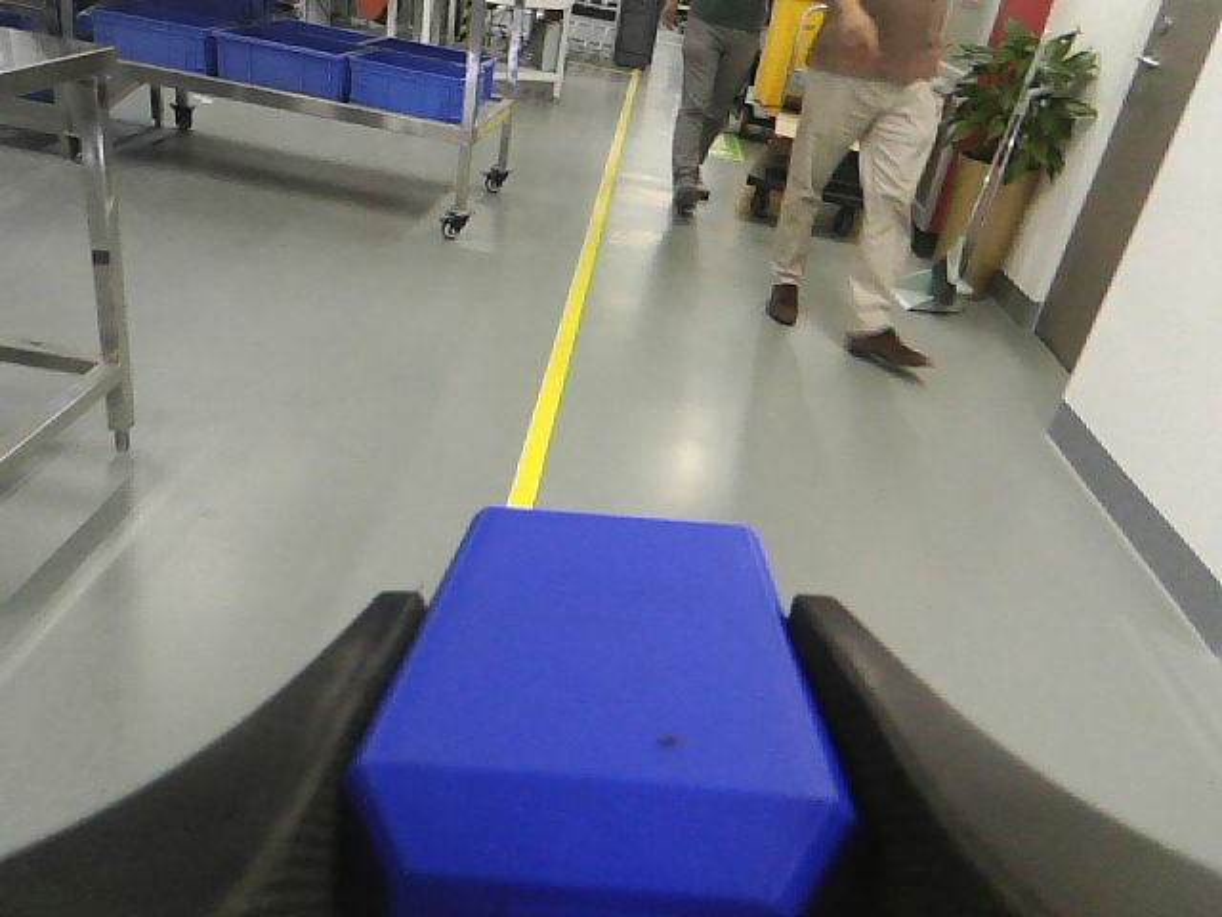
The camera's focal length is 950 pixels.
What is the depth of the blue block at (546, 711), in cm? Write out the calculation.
Actual size ≈ 4.3 cm
Edges: (377, 711), (816, 711)
Size in the image = 816 - 377 = 439 px
Distance = focal length · actual size / size in the image = 950 · 4.3 / 439 = 9.3 cm
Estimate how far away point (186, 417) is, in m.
2.069
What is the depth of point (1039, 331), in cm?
349.5
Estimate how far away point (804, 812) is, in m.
0.082
